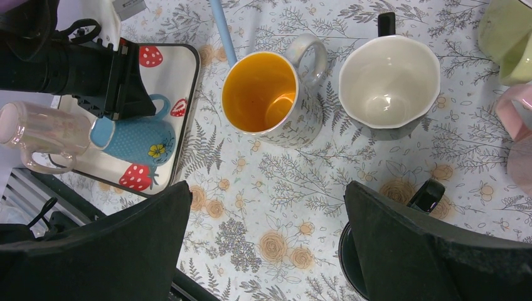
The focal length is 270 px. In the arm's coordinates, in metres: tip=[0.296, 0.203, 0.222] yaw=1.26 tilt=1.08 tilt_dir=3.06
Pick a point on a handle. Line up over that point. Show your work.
Handle: at (307, 41)
Spot straight below the gripper: (336, 191)
Offset right in the picture ~ -0.004 m
Offset up in the picture ~ 0.150 m
Picture right, in the arm's axes = (cos(yaw), sin(yaw)) = (cos(1.26), sin(1.26)) = (0.306, 0.952)
Picture up, in the arm's axes = (-sin(yaw), cos(yaw)) = (-0.952, 0.306)
Move = offset right * picture right + offset up * picture up = -0.004 * (0.306, 0.952) + 0.150 * (-0.952, 0.306) = (-0.144, 0.042) m
Target = tip + move = (0.296, 0.203) + (-0.144, 0.042) = (0.152, 0.245) m
Distance to move = sqrt((-0.144)**2 + 0.042**2) = 0.150 m
Already lined up (within 0.02 m)? 0.150 >= 0.02, so no
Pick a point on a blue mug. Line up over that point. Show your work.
Blue mug: at (137, 139)
Spot straight below the gripper: (336, 191)
Offset right in the picture ~ -0.264 m
Offset up in the picture ~ 0.076 m
Picture right, in the arm's axes = (cos(yaw), sin(yaw)) = (cos(1.26), sin(1.26)) = (0.306, 0.952)
Picture up, in the arm's axes = (-sin(yaw), cos(yaw)) = (-0.952, 0.306)
Move = offset right * picture right + offset up * picture up = -0.264 * (0.306, 0.952) + 0.076 * (-0.952, 0.306) = (-0.153, -0.228) m
Target = tip + move = (0.296, 0.203) + (-0.153, -0.228) = (0.143, -0.025) m
Distance to move = sqrt((-0.153)**2 + (-0.228)**2) = 0.275 m
Already lined up (within 0.02 m)? 0.275 >= 0.02, so no
